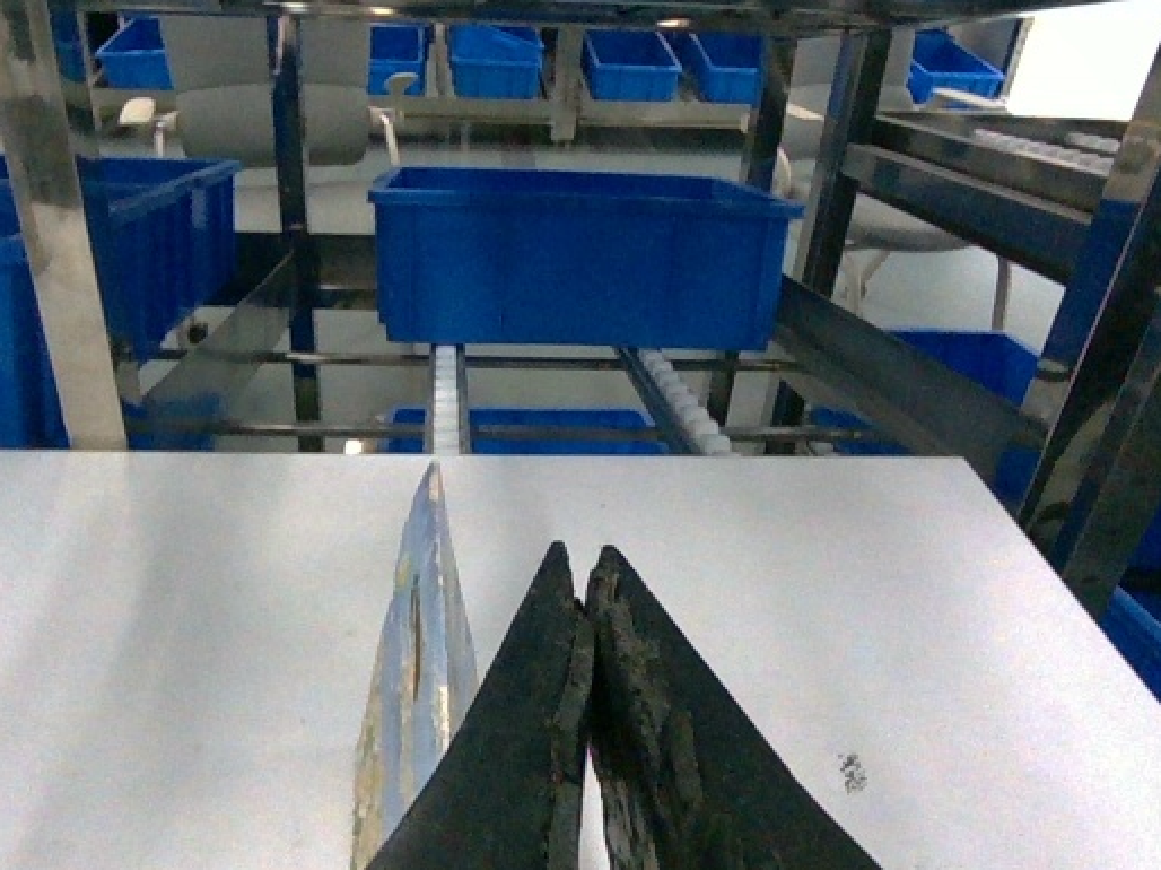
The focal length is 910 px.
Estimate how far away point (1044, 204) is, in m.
0.82
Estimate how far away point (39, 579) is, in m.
0.48
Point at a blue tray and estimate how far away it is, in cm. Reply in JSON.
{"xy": [491, 254], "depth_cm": 96.1}
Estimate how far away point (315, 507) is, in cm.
53.6
